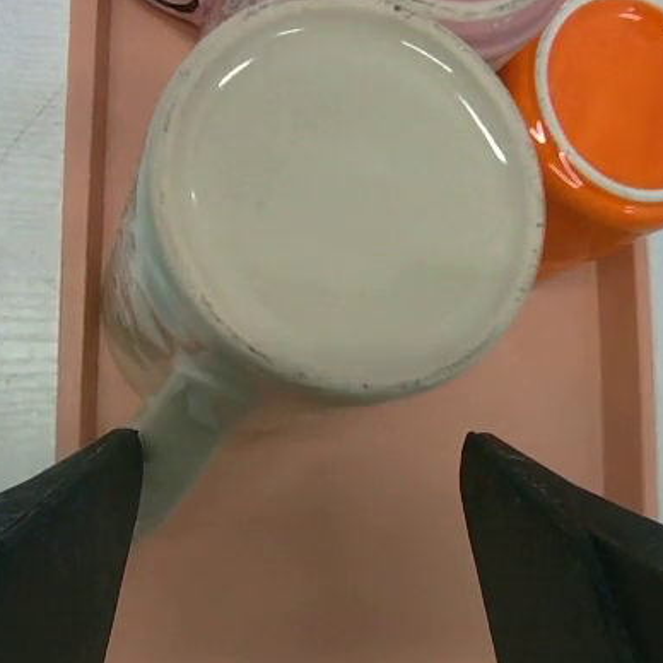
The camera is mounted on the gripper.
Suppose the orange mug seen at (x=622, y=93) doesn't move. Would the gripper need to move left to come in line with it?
No.

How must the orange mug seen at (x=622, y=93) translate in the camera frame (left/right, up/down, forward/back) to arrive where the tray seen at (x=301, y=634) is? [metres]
Left: 0.098 metres, down: 0.184 metres, forward: 0.050 metres.

